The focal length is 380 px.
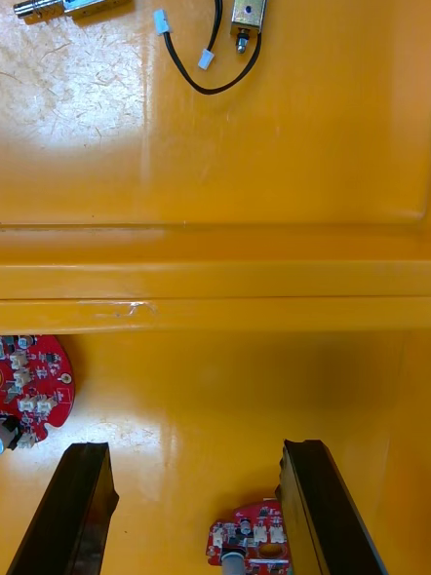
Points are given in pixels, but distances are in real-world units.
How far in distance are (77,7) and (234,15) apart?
0.070m

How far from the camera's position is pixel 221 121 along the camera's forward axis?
19.3cm

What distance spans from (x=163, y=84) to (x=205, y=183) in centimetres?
5.3

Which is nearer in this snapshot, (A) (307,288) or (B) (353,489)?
(A) (307,288)

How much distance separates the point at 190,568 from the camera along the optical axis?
11.23 inches

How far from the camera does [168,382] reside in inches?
9.31

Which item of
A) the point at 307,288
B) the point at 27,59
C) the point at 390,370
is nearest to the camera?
the point at 307,288

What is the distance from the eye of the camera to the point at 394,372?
0.801ft

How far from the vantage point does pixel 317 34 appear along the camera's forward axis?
184 mm

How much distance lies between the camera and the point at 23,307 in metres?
0.150

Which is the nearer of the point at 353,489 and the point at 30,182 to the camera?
the point at 30,182

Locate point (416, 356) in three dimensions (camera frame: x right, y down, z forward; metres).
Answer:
(0.118, 0.040, 0.231)

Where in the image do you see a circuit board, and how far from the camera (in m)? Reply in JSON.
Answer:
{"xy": [249, 547], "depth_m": 0.270}

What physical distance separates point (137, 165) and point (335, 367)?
0.167 meters

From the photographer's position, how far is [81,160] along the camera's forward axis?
194 mm

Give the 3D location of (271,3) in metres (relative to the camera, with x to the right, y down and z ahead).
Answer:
(0.027, -0.136, 0.178)

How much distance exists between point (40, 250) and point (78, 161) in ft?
0.196

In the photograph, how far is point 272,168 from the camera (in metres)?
0.202
